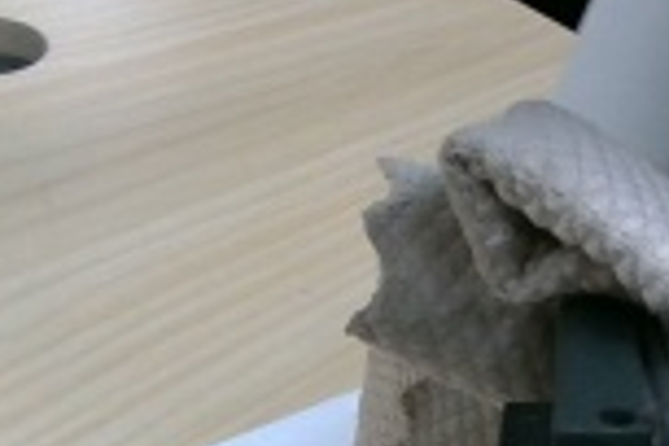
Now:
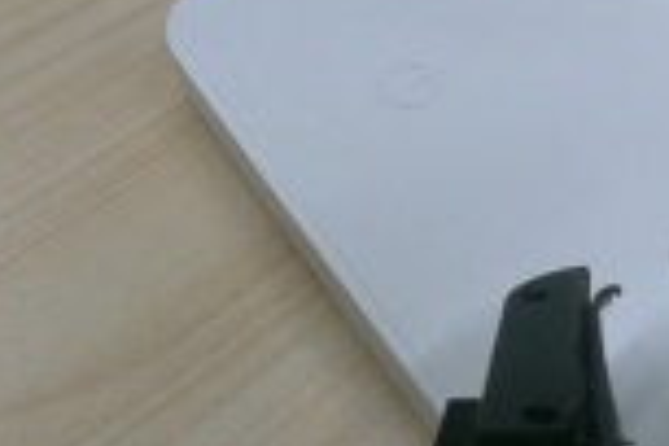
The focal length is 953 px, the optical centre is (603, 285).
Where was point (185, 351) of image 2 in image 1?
out of view
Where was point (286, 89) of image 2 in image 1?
out of view
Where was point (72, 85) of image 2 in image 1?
out of view
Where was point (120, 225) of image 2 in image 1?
out of view
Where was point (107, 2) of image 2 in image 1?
out of view
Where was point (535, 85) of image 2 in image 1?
out of view
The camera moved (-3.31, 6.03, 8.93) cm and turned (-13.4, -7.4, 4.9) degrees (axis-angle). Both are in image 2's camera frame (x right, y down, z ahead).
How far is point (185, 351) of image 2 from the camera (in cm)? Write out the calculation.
In image 1: out of view, so can't triangulate
Depth by eye ≈ 13.0 cm
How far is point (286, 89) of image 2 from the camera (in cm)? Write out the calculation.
In image 1: out of view, so can't triangulate
Depth by eye ≈ 14.3 cm
